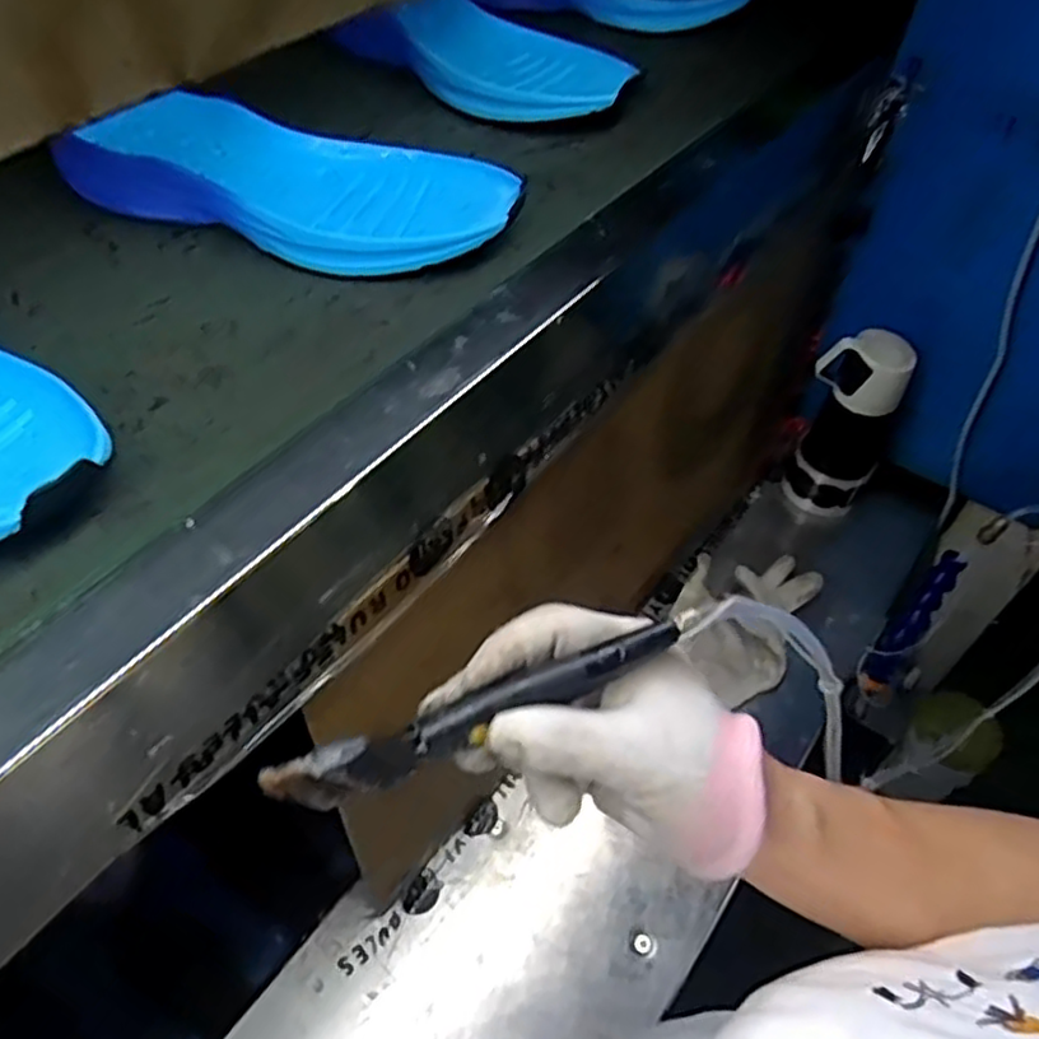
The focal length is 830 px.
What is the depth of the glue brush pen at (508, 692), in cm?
29.0
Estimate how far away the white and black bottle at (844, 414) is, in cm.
87.2
